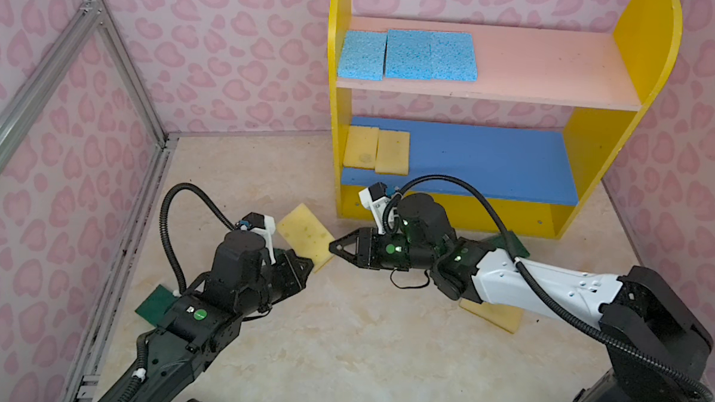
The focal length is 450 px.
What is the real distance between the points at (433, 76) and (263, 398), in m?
0.645
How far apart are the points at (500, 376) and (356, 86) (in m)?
0.594
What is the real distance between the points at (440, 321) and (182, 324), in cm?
53.5
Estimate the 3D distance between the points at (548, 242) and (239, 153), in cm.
80.5
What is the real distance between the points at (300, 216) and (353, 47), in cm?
31.9
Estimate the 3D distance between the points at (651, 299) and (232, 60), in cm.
95.5
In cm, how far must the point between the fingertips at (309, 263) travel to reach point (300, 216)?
9.0
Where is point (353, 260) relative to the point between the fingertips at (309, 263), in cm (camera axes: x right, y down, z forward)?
7.8, -1.5, -4.5
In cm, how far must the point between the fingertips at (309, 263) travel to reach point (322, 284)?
18.0
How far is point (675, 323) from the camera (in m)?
0.468
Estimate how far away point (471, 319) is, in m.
0.900
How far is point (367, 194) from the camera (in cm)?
77.9
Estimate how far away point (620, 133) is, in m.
0.753
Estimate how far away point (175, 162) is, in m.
1.189
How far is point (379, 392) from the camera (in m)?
0.817
